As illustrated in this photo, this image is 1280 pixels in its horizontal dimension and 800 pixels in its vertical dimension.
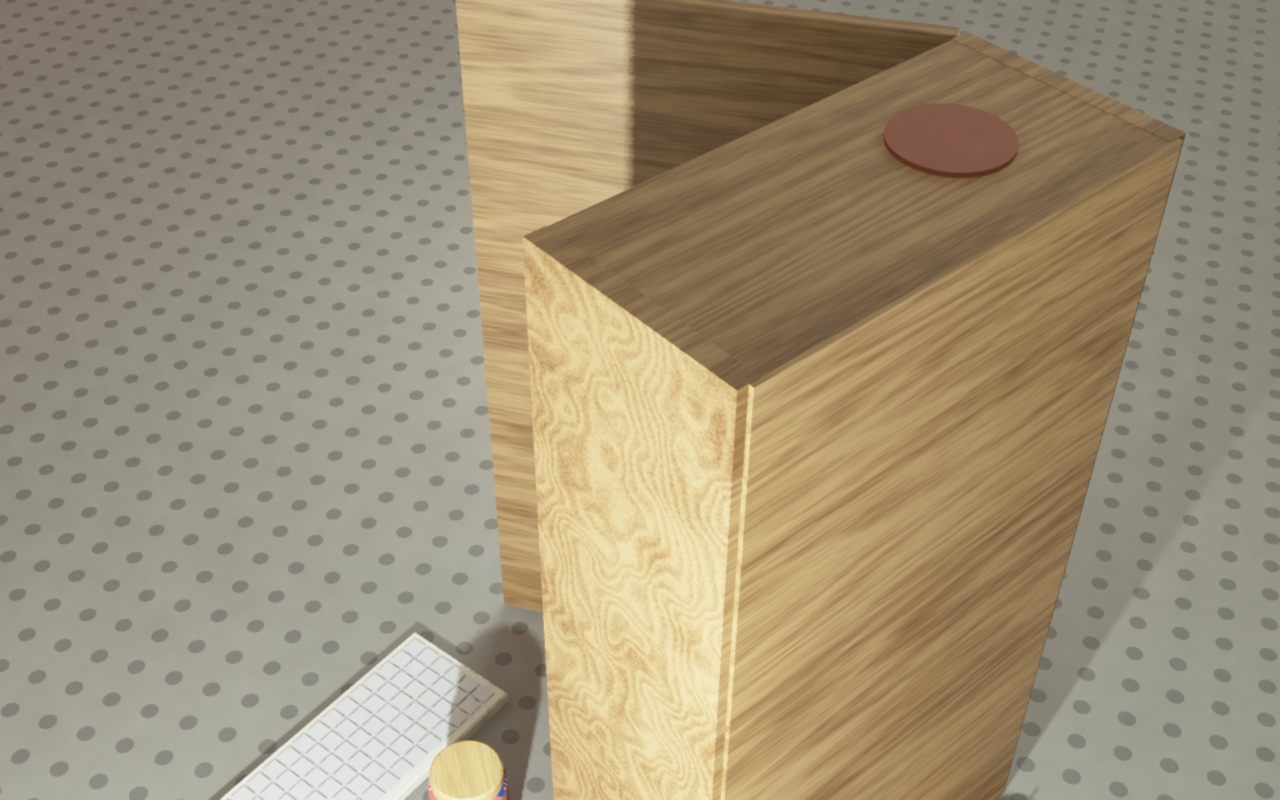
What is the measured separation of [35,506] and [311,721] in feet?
1.584

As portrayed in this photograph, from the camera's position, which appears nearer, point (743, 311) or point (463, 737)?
point (743, 311)

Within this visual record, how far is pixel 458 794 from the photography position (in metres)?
1.300

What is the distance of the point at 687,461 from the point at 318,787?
0.742 m

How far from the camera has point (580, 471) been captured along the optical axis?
3.131ft

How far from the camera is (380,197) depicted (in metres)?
2.214

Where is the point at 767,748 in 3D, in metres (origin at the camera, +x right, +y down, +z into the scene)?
(0.086, 0.236, 1.021)

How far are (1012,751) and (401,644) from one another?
61.6 centimetres

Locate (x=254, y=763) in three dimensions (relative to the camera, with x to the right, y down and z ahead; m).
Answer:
(-0.373, 0.352, 1.459)

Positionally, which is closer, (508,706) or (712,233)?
(712,233)

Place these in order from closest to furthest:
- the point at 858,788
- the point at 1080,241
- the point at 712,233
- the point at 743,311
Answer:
the point at 743,311, the point at 712,233, the point at 1080,241, the point at 858,788

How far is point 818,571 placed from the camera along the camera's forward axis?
93.7cm

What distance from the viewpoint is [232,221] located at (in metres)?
2.165

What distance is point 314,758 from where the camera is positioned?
1444 mm

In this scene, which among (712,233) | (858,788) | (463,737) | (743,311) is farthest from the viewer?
(463,737)

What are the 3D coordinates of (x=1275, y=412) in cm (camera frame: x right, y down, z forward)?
(78.4, 1.5, 185.9)

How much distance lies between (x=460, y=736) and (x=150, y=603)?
1.293 ft

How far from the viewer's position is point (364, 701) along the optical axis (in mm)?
1498

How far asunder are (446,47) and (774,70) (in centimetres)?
154.1

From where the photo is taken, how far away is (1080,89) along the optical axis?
3.338ft

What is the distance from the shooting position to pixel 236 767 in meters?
1.456

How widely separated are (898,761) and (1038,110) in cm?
52.5

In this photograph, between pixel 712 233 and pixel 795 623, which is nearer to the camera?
pixel 712 233
